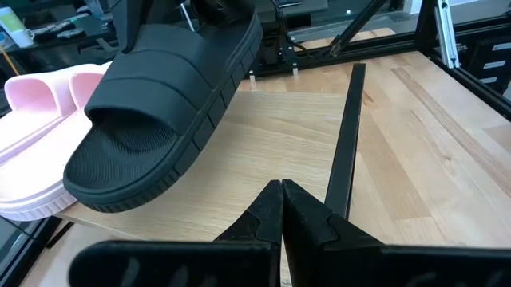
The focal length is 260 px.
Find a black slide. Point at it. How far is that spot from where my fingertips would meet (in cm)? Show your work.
Where the fingertips would meet: at (281, 191), depth ≈ 11.0 cm
Black slide: at (164, 92), depth ≈ 17.0 cm
Forward = object depth - fingertip depth = 17.0 - 11.0 = 6.0 cm
Right of the fingertips ≈ -7.2 cm
Down from the fingertips ≈ -5.4 cm
Straight-line distance = √(forward² + right² + down²) = √(6.0² + (-7.2)² + (-5.4)²) = 10.8 cm
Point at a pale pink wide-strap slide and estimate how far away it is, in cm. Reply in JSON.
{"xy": [37, 94], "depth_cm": 28.8}
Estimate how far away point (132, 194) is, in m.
0.162
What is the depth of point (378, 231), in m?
0.304
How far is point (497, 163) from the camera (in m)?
0.345
